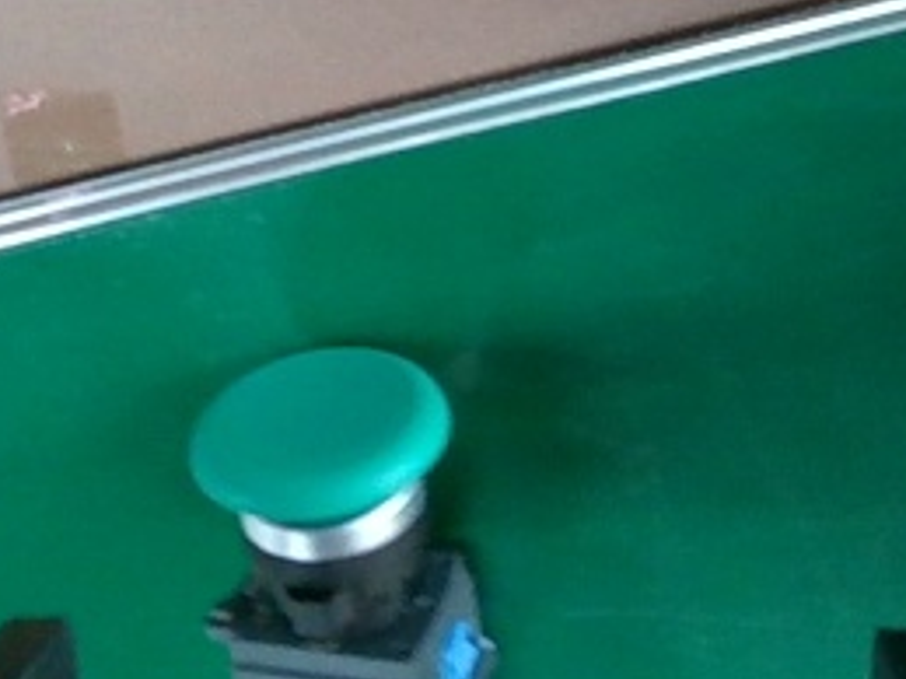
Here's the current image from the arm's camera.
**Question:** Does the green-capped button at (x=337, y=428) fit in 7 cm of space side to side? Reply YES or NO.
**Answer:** YES.

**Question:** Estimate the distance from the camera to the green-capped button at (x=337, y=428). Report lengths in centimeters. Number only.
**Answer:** 20.4

